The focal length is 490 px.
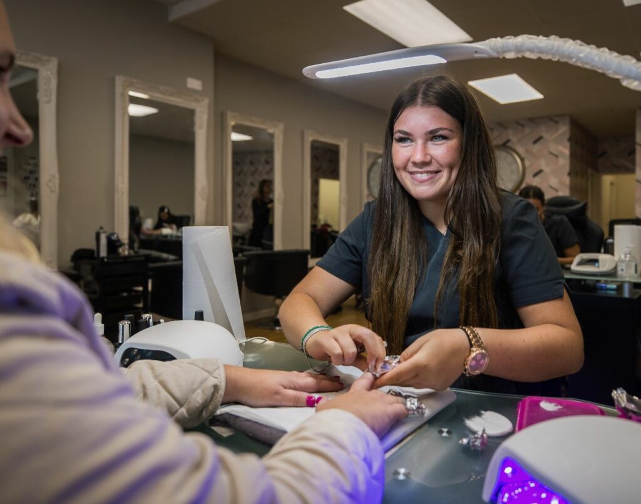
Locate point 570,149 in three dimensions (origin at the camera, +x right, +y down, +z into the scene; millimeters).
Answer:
(4345, -1773, 8430)

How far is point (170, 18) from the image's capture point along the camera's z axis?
4.41 m

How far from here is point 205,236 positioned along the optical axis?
131cm

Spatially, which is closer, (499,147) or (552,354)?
(552,354)

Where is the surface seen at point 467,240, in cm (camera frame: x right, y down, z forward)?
(41, -3, 134)

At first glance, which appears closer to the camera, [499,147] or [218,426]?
[218,426]

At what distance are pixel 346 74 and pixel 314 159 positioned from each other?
557 centimetres

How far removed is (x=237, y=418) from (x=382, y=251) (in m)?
0.80

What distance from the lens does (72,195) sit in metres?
3.88

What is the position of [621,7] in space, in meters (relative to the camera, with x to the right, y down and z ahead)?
(2.56, -2.08, 4.12)

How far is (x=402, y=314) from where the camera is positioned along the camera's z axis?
1375 millimetres

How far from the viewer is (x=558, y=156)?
8.47 m

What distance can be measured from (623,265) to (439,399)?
2.74 meters

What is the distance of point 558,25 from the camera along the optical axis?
14.6 feet

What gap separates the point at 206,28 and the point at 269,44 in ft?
2.29

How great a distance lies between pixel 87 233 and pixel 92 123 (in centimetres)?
90

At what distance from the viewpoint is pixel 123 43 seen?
4.14 meters

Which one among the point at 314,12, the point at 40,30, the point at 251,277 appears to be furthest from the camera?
the point at 251,277

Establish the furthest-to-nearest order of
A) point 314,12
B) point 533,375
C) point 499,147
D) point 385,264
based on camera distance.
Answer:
point 499,147, point 314,12, point 385,264, point 533,375

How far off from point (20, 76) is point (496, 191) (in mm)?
3448

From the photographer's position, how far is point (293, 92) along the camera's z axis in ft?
20.9

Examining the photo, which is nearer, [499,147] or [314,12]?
[314,12]

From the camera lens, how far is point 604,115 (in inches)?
324
